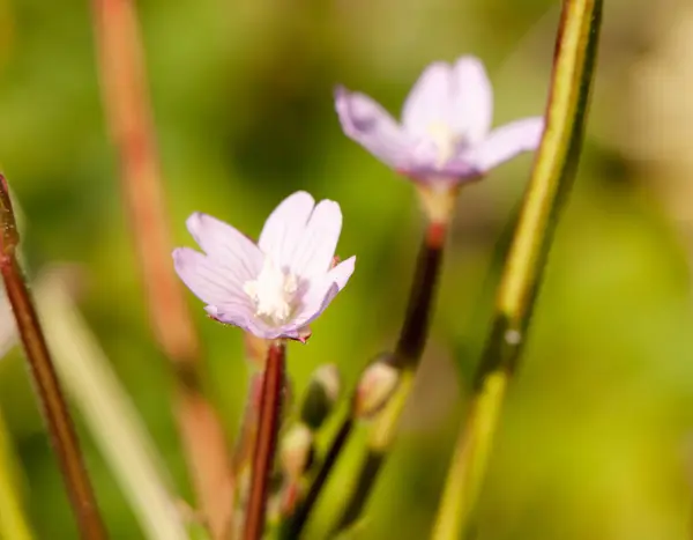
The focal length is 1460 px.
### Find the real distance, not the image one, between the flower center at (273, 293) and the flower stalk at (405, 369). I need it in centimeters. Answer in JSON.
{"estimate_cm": 0.8}

